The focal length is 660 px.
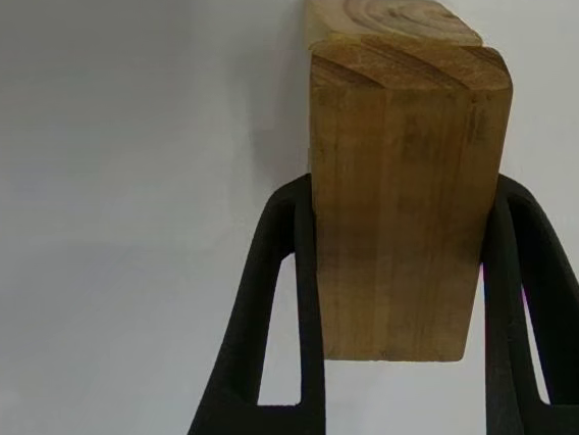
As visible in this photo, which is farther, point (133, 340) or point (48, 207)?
point (133, 340)

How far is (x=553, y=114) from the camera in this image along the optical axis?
0.711 ft

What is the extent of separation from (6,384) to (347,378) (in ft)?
0.400

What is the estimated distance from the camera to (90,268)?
218 millimetres

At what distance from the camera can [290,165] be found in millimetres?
212

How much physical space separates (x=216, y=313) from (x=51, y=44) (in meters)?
0.103

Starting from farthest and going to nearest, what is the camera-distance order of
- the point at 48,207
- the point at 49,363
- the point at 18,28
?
the point at 49,363 → the point at 48,207 → the point at 18,28

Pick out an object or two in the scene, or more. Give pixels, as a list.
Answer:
- rectangular block (402,243)
- arched block (389,16)

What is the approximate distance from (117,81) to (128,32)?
0.048 feet

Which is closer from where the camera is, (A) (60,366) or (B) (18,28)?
(B) (18,28)

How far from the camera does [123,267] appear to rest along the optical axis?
0.220m

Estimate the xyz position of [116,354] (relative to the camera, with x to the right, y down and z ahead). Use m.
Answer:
(-0.061, 0.048, 0.235)

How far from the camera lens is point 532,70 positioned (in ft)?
0.682

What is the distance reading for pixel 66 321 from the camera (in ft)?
0.741

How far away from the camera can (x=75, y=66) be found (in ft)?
0.617

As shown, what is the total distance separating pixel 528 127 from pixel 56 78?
0.149m

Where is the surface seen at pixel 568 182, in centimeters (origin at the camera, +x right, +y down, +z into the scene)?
(10.0, -1.3, 23.0)

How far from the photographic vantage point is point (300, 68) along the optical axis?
197 millimetres
